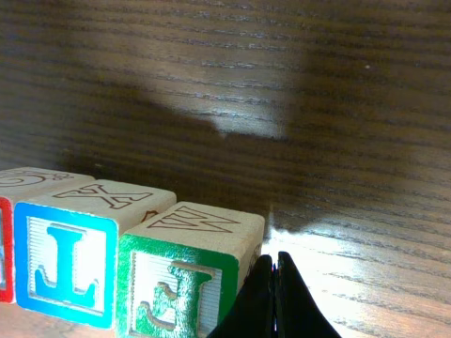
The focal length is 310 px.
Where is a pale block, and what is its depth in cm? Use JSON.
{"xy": [72, 221], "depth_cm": 8.2}
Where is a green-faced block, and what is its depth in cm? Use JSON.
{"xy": [189, 253], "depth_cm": 7.8}
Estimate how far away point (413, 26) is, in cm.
8.1
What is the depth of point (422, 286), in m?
0.105
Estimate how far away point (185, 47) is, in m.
0.093
